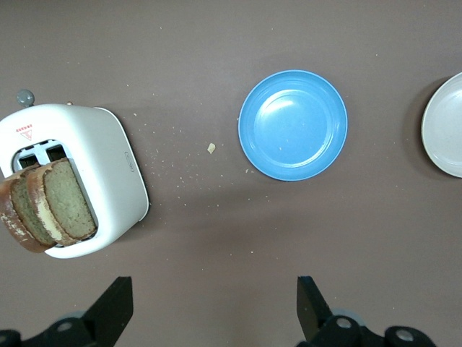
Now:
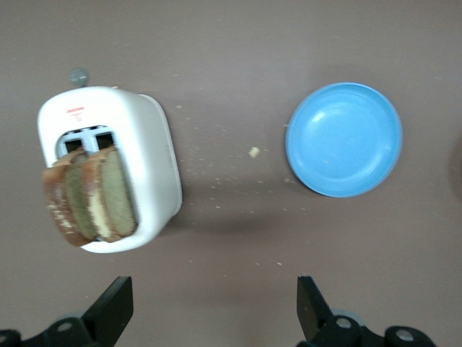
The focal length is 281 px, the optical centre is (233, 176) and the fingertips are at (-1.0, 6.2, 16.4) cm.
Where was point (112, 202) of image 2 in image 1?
[63, 208]
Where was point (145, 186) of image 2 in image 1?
[99, 191]
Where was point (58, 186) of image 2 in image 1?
[7, 198]
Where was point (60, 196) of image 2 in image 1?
[9, 208]
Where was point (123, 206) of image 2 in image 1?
[79, 211]
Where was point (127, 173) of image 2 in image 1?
[80, 180]
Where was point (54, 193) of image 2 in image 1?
[4, 205]
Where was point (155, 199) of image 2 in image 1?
[112, 202]
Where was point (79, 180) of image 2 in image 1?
[27, 191]
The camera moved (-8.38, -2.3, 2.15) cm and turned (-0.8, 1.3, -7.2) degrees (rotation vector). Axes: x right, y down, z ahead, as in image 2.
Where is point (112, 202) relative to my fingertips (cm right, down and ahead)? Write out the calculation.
Match in image 1: (63, 208)
Lens distortion: small
With the camera's turn undone = (63, 208) rotated by (0.8, -1.3, 7.2) degrees = (52, 182)
Disparity in x = 52 − 112 = -60 px
Pixels from centre = 52 − 233 = -181 px
Depth = (focal length × move right − pixels from centre × move ahead) ÷ disparity = (281 × (-8.38) − (-181) × 2.15) ÷ (-60) = (-2354.78 − (-389.15)) ÷ (-60) = -1965.63 ÷ (-60) = 32.8 cm
Right of the camera = (x − centre x) × depth ÷ focal length = (112 − 233) × 32.8 ÷ 281 = -14.1 cm
Down from the camera = (y − centre y) × depth ÷ focal length = (202 − 176) × 32.8 ÷ 281 = 3.0 cm
Offset = (right, down, depth) − fingertips = (-14.1, 3.0, 32.8) − (-1.0, 6.2, 16.4) = (-13.1, -3.2, 16.4) cm
Between the fingers? no
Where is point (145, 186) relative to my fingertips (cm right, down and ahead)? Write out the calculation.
Match in image 1: (99, 191)
Lens distortion: small
With the camera's turn undone = (99, 191) rotated by (0.8, -1.3, 7.2) degrees = (91, 170)
Disparity in x = 91 − 145 = -54 px
Pixels from centre = 91 − 233 = -142 px
Depth = (focal length × move right − pixels from centre × move ahead) ÷ disparity = (281 × (-8.38) − (-142) × 2.15) ÷ (-54) = (-2354.78 − (-305.3)) ÷ (-54) = -2049.48 ÷ (-54) = 38.0 cm
Right of the camera = (x − centre x) × depth ÷ focal length = (145 − 233) × 38.0 ÷ 281 = -11.9 cm
Down from the camera = (y − centre y) × depth ÷ focal length = (186 − 176) × 38.0 ÷ 281 = 1.4 cm
Offset = (right, down, depth) − fingertips = (-11.9, 1.4, 38.0) − (-1.0, 6.2, 16.4) = (-10.9, -4.8, 21.6) cm
Between the fingers? no
